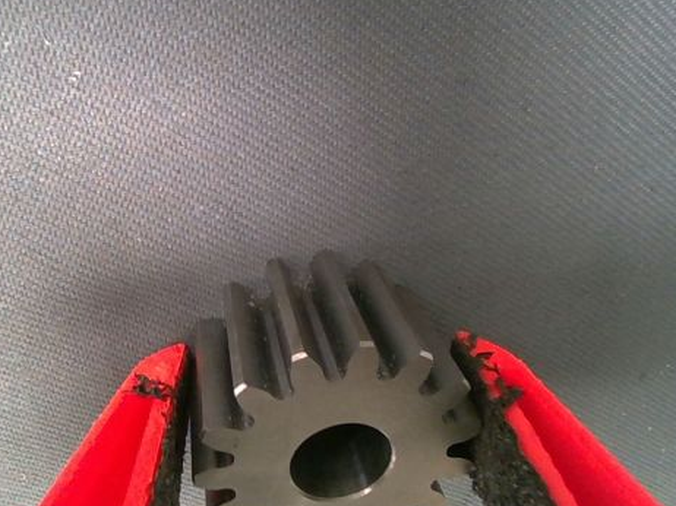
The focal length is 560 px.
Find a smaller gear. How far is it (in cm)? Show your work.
Position in the image: (334, 442)
Opposite edges: (192, 461), (448, 345)
Apparent span = sqrt((448 - 192)^2 + (461 - 345)^2) = 281 px
Physical span: about 4.0 cm
Depth = focal length * physical span / apparent span = 560 * 4.0 / 281 = 8.0 cm
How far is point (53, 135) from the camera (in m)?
0.09
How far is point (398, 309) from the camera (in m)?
0.08
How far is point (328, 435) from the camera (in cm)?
8.9
